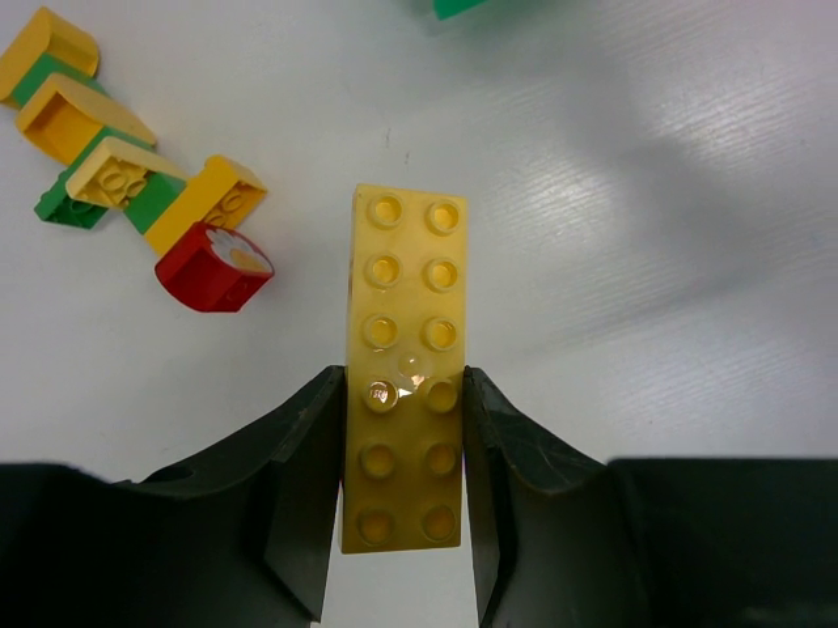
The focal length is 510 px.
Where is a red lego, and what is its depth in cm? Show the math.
Pixel: (212, 268)
Endpoints: (181, 238), (245, 302)
Size in the image = √((245 - 181)² + (302 - 238)²) = 91 px
Actual size ≈ 5.1 cm
Distance from the camera = focal length × actual size / size in the image = 510 × 5.1 / 91 = 28.6 cm
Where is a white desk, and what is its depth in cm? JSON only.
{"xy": [655, 262], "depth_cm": 31.1}
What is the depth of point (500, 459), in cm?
8.1
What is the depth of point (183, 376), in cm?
34.0
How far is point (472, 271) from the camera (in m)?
0.318
